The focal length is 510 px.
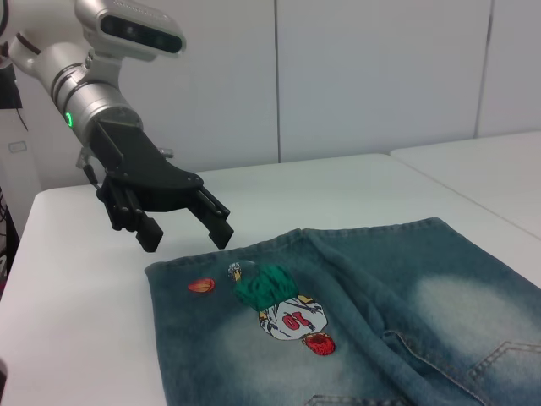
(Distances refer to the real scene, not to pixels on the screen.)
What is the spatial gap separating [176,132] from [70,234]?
0.839ft

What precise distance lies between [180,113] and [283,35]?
20.4cm

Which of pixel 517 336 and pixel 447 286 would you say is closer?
pixel 517 336

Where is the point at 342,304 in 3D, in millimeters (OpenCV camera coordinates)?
(63, 93, 480)

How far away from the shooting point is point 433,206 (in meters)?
0.692

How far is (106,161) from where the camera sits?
0.453 metres

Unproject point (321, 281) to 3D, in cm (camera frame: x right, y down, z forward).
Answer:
(4.7, 7.8, 52.2)

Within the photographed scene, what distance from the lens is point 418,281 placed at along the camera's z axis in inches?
20.46

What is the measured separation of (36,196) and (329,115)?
481 mm

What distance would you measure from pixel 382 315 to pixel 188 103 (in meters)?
0.497

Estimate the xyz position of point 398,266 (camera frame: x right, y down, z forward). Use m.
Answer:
(0.131, 0.067, 0.546)

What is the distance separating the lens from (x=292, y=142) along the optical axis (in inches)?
34.65

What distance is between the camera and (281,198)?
736 millimetres

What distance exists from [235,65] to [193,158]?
0.543 ft

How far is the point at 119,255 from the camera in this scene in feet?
1.941

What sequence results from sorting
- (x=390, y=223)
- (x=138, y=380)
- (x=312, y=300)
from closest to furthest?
(x=138, y=380) → (x=312, y=300) → (x=390, y=223)

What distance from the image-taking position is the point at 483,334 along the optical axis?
440mm

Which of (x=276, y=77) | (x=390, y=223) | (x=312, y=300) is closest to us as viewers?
(x=312, y=300)

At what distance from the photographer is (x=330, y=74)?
84.9 cm

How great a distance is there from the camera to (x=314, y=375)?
400 mm

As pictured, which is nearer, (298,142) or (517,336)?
(517,336)

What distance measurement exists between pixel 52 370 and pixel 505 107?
864mm
